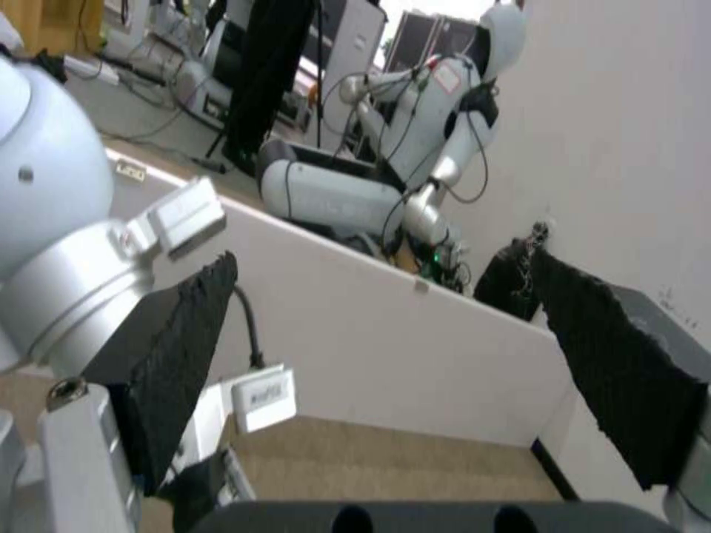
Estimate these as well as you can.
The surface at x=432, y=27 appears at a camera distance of three hundred eighty-one centimetres.
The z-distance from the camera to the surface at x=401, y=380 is one hundred twelve centimetres.
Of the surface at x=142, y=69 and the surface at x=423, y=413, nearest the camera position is the surface at x=423, y=413.
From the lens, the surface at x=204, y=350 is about ten centimetres away.
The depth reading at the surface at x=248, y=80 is two hundred sixteen centimetres.
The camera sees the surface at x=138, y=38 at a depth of three hundred nine centimetres.
